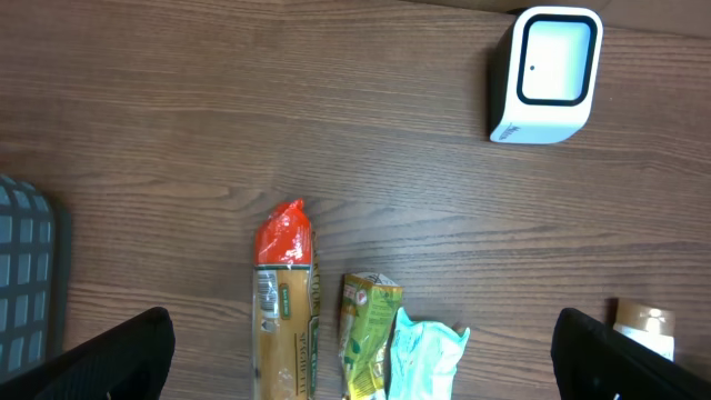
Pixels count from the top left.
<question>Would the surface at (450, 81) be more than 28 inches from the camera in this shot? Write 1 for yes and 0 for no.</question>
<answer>0</answer>
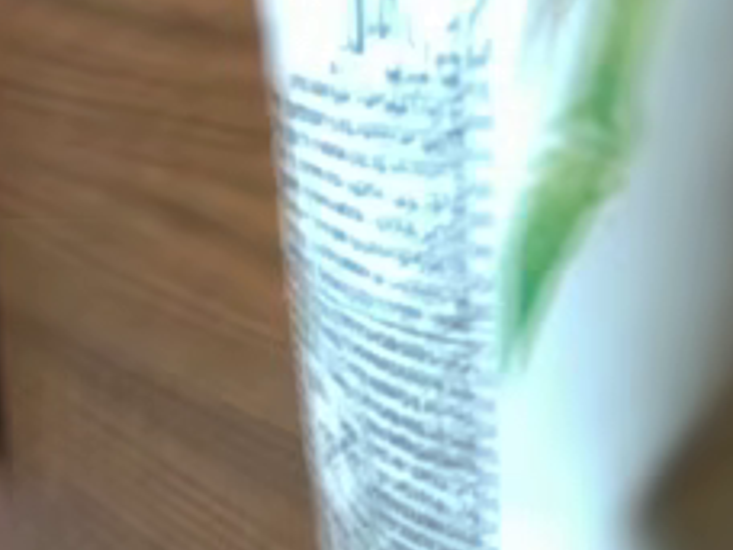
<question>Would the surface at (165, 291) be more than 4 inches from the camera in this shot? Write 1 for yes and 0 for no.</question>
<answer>1</answer>
